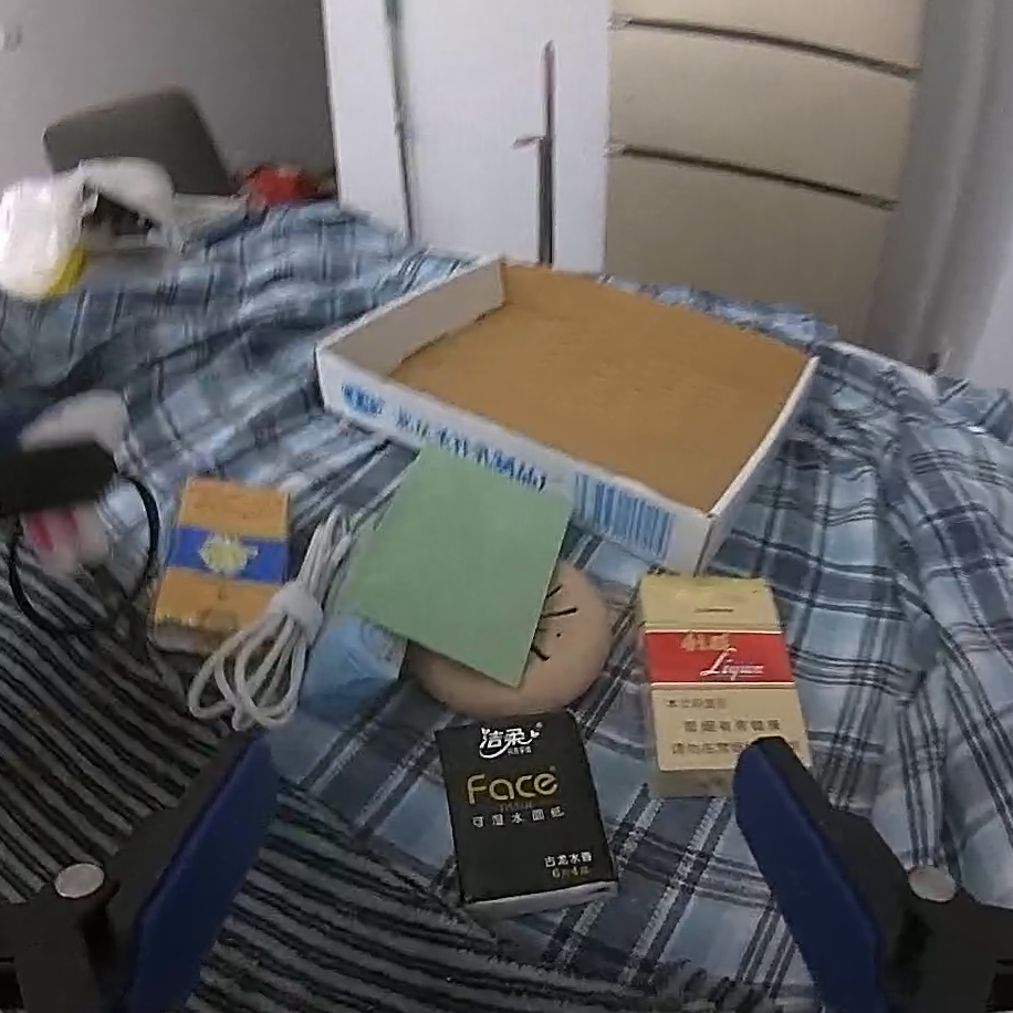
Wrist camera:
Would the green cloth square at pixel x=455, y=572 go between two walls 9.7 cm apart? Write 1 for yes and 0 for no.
1
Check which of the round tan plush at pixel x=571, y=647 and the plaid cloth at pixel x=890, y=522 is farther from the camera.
the plaid cloth
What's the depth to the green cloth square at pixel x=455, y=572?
25.2 cm
